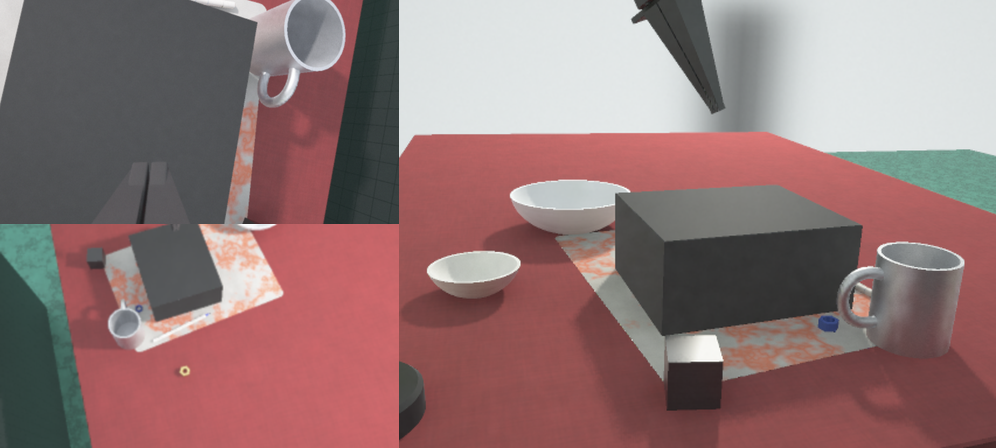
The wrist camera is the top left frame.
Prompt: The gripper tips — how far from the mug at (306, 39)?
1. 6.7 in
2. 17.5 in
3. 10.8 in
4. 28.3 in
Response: 3

